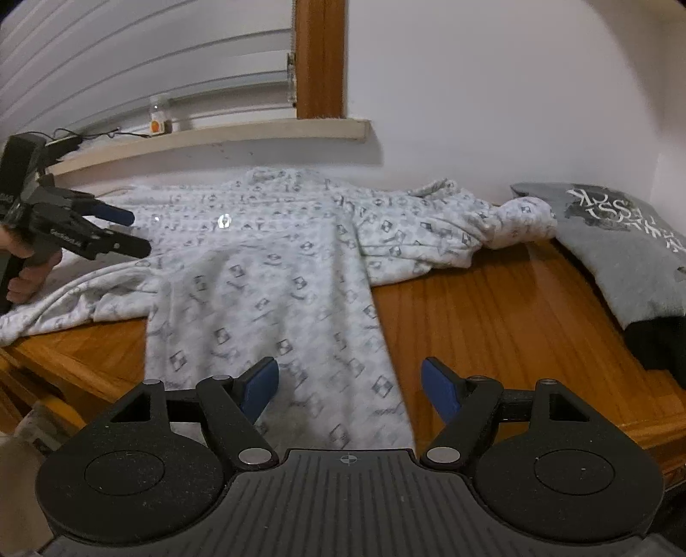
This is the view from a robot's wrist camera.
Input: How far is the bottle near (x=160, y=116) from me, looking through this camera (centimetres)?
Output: 48.1cm.
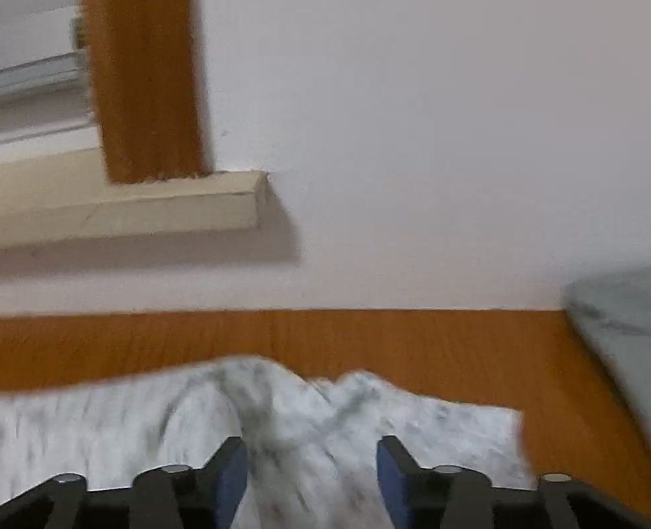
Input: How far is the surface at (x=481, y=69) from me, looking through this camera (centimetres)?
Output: 30.6cm.
